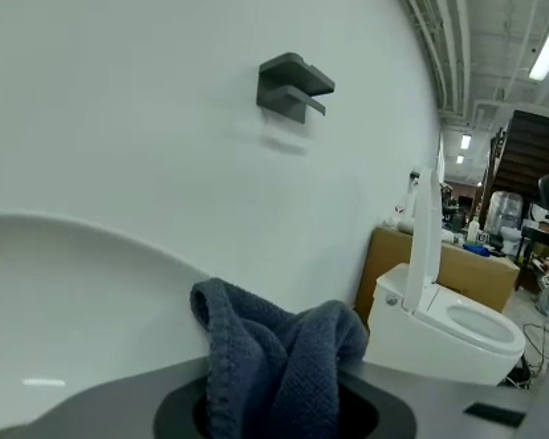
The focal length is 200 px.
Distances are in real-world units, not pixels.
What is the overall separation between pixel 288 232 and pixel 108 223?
1.412ft

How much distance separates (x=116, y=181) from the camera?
264 mm

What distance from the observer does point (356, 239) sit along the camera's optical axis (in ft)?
3.109

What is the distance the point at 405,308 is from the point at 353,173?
0.572 m

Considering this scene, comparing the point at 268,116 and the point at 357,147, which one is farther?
the point at 357,147

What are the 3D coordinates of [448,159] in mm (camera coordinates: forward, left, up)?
(4435, -4719, 1811)

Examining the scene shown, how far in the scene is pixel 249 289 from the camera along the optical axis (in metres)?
0.501

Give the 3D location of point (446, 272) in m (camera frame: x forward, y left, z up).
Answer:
(0.787, -0.860, -0.236)

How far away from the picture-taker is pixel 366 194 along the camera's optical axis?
0.936m

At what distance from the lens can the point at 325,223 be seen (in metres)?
0.705

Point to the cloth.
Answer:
(281, 368)

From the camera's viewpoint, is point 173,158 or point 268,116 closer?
point 173,158

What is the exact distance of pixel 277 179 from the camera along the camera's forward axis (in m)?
0.505

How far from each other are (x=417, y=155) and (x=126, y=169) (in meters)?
2.290

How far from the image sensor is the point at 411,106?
139.2 cm

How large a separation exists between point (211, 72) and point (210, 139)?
0.434 ft

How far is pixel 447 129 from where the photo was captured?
3607 millimetres

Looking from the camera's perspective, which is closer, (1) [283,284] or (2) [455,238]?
(1) [283,284]
